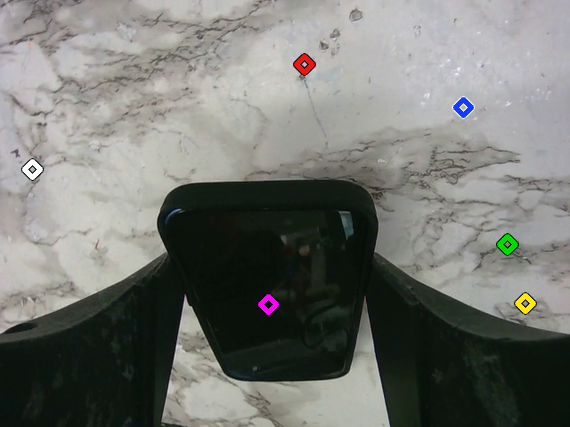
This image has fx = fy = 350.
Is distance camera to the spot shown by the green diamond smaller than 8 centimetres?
No.
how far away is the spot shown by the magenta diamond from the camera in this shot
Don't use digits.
Fifteen centimetres.
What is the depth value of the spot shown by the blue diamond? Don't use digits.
Sixteen centimetres.
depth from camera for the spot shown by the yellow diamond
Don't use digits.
Eighteen centimetres.
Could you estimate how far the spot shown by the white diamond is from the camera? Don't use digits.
Twenty-three centimetres.
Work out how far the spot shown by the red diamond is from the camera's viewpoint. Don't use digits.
Seventeen centimetres.
